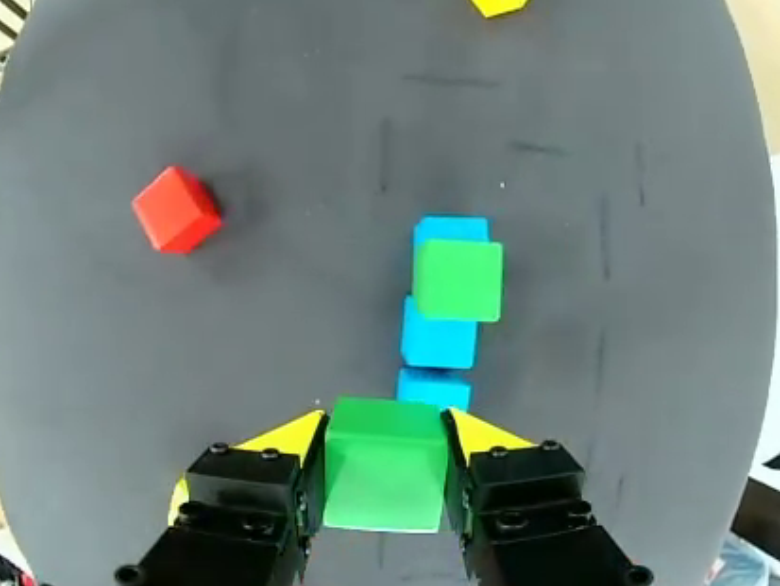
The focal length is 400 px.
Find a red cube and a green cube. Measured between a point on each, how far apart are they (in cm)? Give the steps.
Red cube: at (174, 208), depth: about 16.4 cm
Green cube: at (456, 273), depth: about 14.6 cm
Gap across the image: about 12.9 cm
Depth gap = 16.4 - 14.6 = 1.8 cm
Distance = sqrt(gap across the image^2 + depth gap^2) = sqrt(12.9^2 + 1.8^2) = 13.0 cm
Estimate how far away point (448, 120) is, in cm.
20.7
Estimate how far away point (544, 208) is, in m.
0.211
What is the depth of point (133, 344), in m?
0.189
